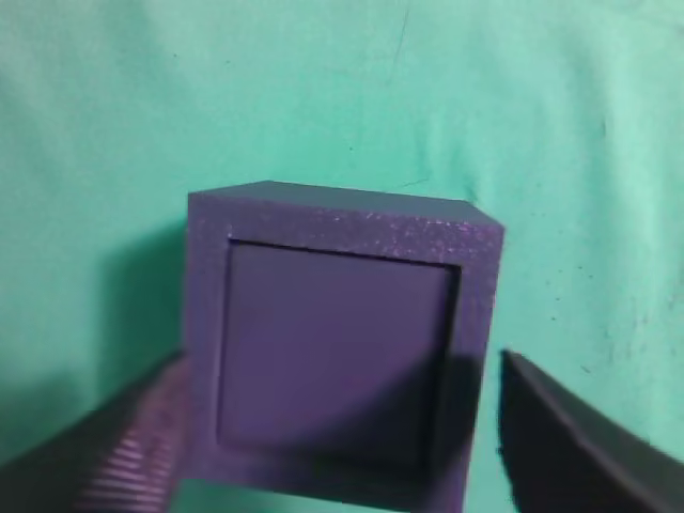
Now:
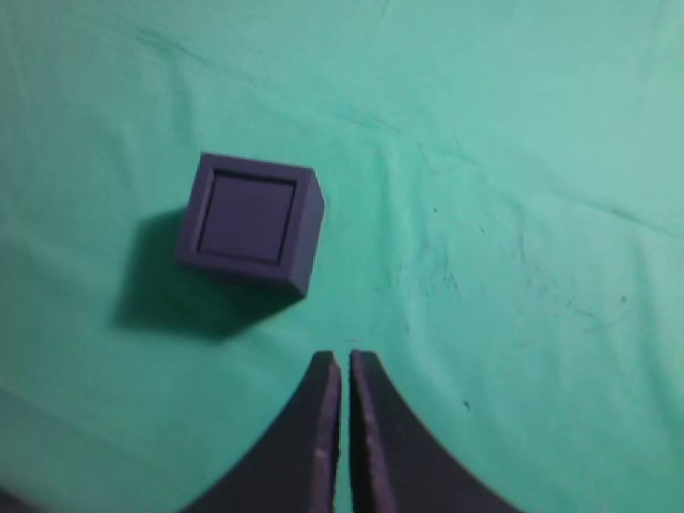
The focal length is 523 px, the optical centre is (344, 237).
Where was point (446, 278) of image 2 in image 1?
out of view
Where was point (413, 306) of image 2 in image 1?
[654, 393]
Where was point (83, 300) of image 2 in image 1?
[40, 401]
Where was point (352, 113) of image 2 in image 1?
out of view
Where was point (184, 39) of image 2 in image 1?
out of view
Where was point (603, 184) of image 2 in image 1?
out of view
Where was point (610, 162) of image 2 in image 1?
out of view
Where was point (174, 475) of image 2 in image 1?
out of view
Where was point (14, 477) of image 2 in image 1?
out of view
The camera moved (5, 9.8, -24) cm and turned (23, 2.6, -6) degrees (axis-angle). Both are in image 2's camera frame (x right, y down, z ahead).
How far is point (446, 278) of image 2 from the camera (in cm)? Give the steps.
Match in image 1: out of view, so can't triangulate
Depth by eye ≈ 41.7 cm
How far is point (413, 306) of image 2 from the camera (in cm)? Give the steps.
Match in image 1: (654, 393)
Lens distortion: small
Corrected for the turn = (654, 393) rotated by (-23, -2.6, 6) degrees = (662, 702)
Disparity in y = 702 - 306 = 396 px
Pixels from centre = 702 - 237 = 465 px
Depth = (focal length * move down - pixels from centre * move ahead) / disparity = (523 * 9.8 - 465 * (-24)) / 396 = (5125.4 - (-11160)) / 396 = 16285.4 / 396 = 41.1 cm
